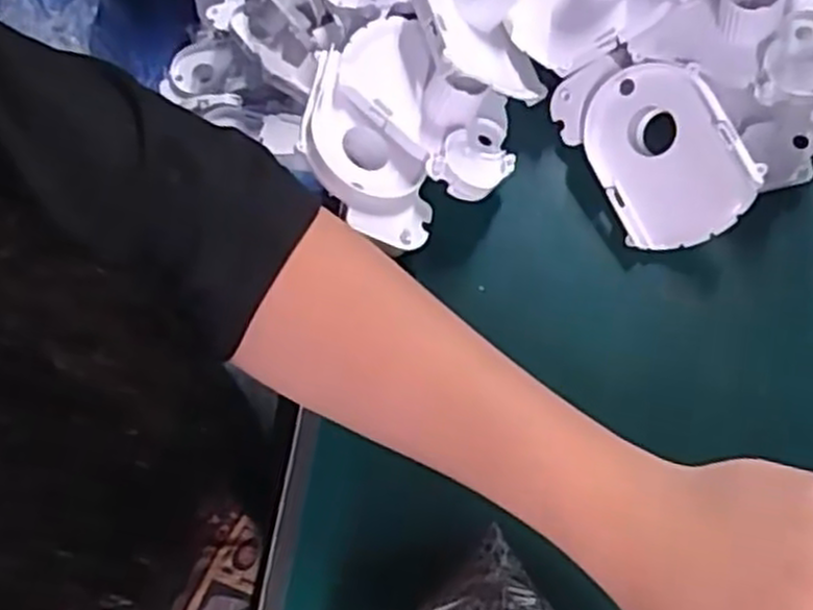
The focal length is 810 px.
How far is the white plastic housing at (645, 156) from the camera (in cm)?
40.1
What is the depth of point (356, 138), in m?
0.383
